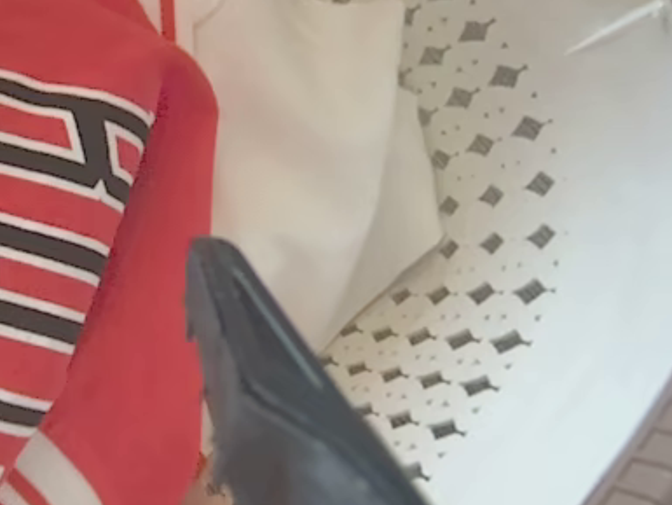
**In terms of distance to the camera, which is greater: the surface at (x=7, y=187) or the surface at (x=508, y=297)?**
The surface at (x=508, y=297).

**The surface at (x=454, y=83): less than 35 cm from camera? (yes/no)**
Yes.

**Is the surface at (x=311, y=4) more in the foreground than the surface at (x=130, y=154)? (yes/no)**
No.

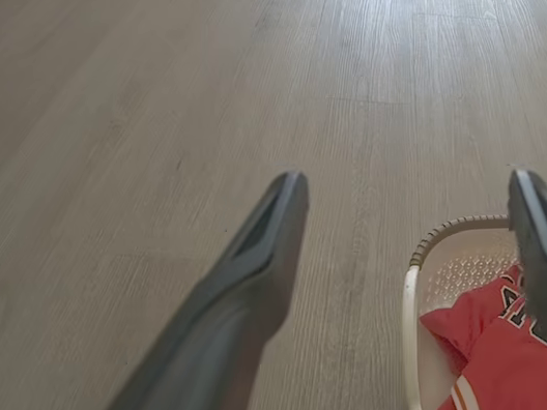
**In terms of distance to the camera, which is greater: the surface at (x=371, y=384) or the surface at (x=517, y=72)?**
The surface at (x=517, y=72).

**The jersey at (x=504, y=399): less than 97 cm from camera? (yes/no)**
Yes.

**Is the surface at (x=429, y=352) more in the foreground than the surface at (x=92, y=65)? (yes/no)**
Yes.

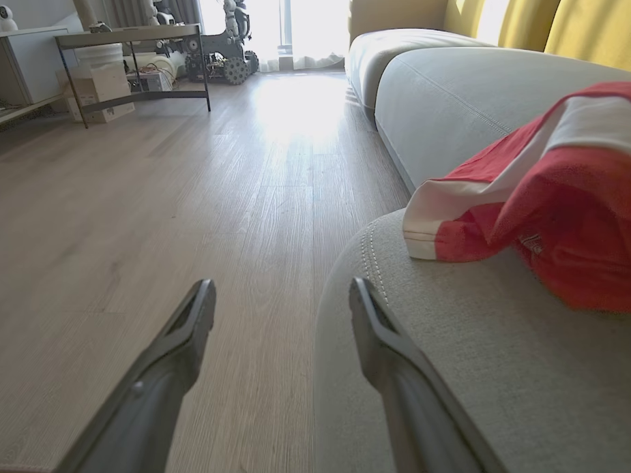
**In terms of distance to the camera, which is greater: the metal table at (x=136, y=34) or the surface at (x=621, y=180)?**
The metal table at (x=136, y=34).

**The surface at (x=140, y=20): less than 110 cm from camera? (yes/no)**
No.

**Is the surface at (x=161, y=93) more in the foreground than the surface at (x=317, y=199)? (yes/no)**
No.

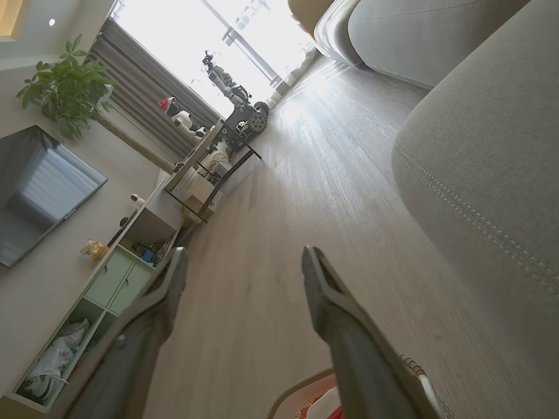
**In terms of distance to the camera, which is greater: the leafy green plant at (x=68, y=93) or the surface at (x=556, y=99)?**
The leafy green plant at (x=68, y=93).

**The surface at (x=94, y=163): less than 400 cm from camera? (yes/no)**
Yes.

**Is the surface at (x=50, y=208) more in the foreground than the surface at (x=102, y=286)? (yes/no)**
No.

